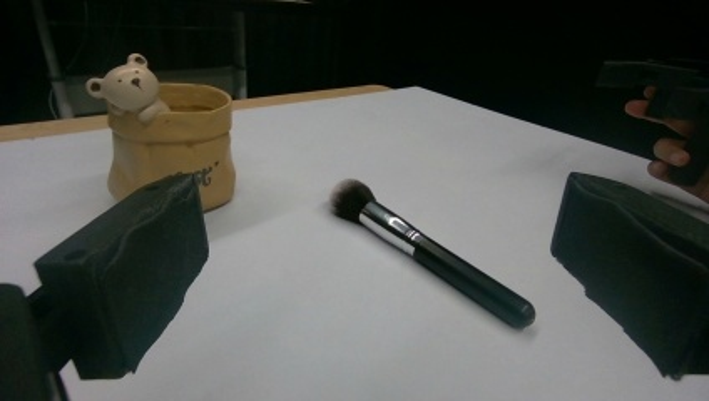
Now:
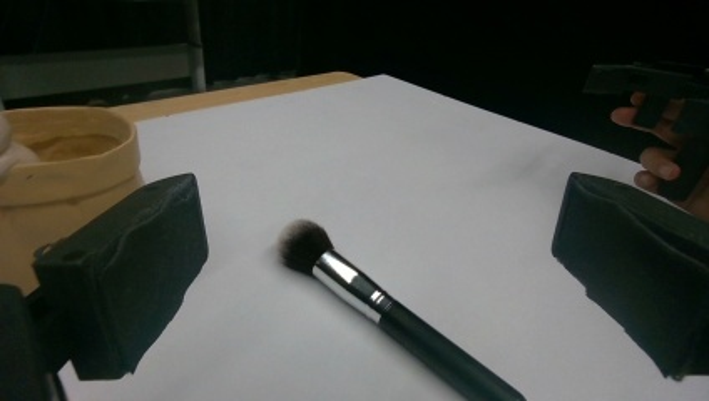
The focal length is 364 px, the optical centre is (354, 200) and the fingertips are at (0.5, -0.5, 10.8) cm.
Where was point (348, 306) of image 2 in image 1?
[388, 244]
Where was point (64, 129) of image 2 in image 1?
[175, 100]
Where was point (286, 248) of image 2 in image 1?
[338, 198]
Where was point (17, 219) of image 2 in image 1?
[153, 153]
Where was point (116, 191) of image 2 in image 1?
[216, 141]
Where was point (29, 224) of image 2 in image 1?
[159, 158]
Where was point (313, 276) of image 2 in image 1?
[359, 222]
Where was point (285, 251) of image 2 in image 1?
[337, 201]
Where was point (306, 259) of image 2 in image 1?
[354, 207]
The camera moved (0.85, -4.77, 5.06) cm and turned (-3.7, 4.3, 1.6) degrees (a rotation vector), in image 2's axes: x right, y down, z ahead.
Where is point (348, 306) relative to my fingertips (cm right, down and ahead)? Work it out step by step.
Same point in image 1: (388, 244)
Lens distortion: small
With the camera's turn undone = (388, 244) rotated by (3.7, -4.3, -1.6) degrees = (361, 220)
Disparity in y = 220 - 306 = -86 px
Pixels from centre = 220 - 200 = 20 px
Depth = (focal length * move down - pixels from centre * move ahead) / disparity = (364 * (-4.77) - 20 * 5.06) / (-86) = (-1736.28 - 101.2) / (-86) = -1837.48 / (-86) = 21.4 cm
Right of the camera = (x - centre x) * depth / focal length = (348 - 354) * 21.4 / 364 = -0.4 cm
Down from the camera = (y - centre y) * depth / focal length = (306 - 200) * 21.4 / 364 = 6.2 cm
From the fingertips = (right, down, depth) - fingertips = (-0.4, 6.2, 21.4) - (0.5, -0.5, 10.8) = (-0.9, 6.7, 10.6) cm
Between the fingers? no
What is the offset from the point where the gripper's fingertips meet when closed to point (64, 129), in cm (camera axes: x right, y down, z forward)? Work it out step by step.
Same point in image 1: (175, 100)
Lens distortion: small
With the camera's turn undone = (175, 100) rotated by (3.7, -4.3, -1.6) degrees = (132, 75)
Disparity in x = 132 - 64 = 68 px
Pixels from centre = 132 - 354 = -222 px
Depth = (focal length * move right - pixels from centre * move ahead) / disparity = (364 * 0.85 - (-222) * 5.06) / 68 = (309.4 - (-1123.32)) / 68 = 1432.72 / 68 = 21.1 cm
Right of the camera ≈ -17.0 cm
Down from the camera ≈ -4.2 cm
From the fingertips = (right, down, depth) - fingertips = (-17.0, -4.2, 21.1) - (0.5, -0.5, 10.8) = (-17.5, -3.7, 10.3) cm
Between the fingers? no
